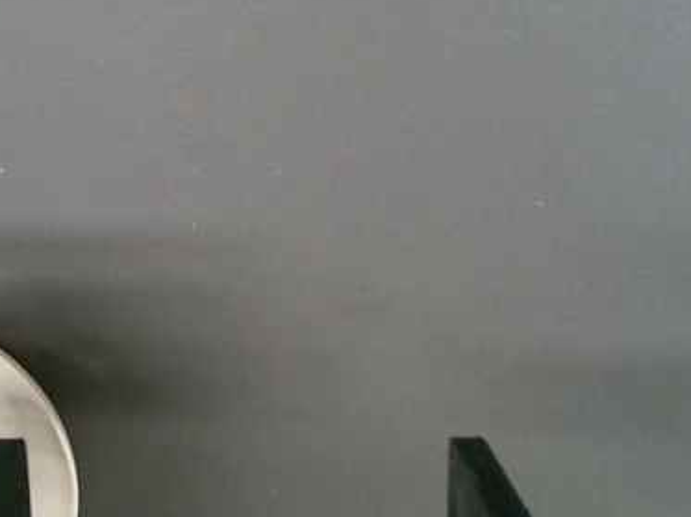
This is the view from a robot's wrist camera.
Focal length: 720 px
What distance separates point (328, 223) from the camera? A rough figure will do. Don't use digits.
Three hundred seventy-four millimetres.
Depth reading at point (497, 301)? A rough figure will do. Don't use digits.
Three hundred eighty-four millimetres.
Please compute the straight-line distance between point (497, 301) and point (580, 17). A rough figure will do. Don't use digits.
One hundred forty-five millimetres.
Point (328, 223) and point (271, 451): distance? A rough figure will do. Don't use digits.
One hundred thirty-eight millimetres.
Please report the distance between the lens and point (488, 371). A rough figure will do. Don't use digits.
Three hundred ninety-six millimetres.
